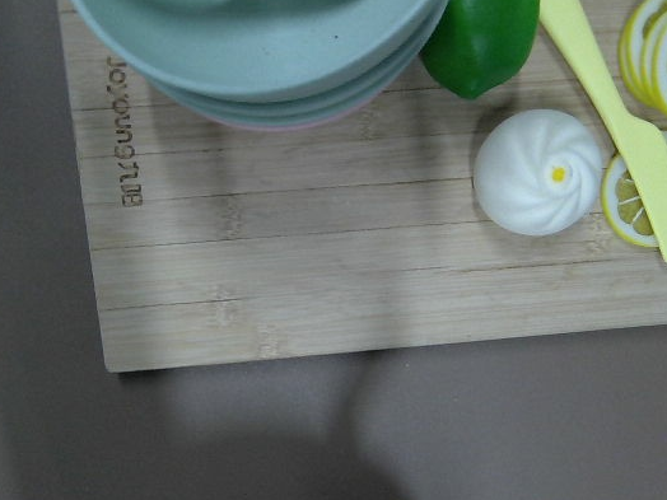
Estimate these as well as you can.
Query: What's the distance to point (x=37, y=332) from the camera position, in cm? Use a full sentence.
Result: The camera is separated from point (x=37, y=332) by 30.9 cm.
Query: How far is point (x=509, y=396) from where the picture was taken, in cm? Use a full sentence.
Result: From the lens, point (x=509, y=396) is about 33.0 cm away.
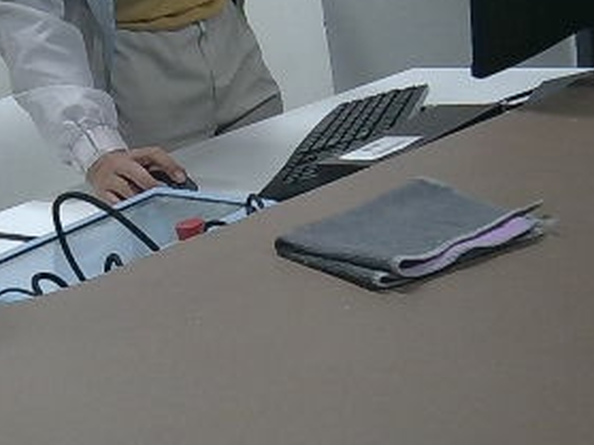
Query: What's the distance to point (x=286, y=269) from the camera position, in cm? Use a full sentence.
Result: The camera is separated from point (x=286, y=269) by 62.2 cm.
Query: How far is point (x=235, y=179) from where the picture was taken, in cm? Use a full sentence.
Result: From the lens, point (x=235, y=179) is about 126.8 cm away.
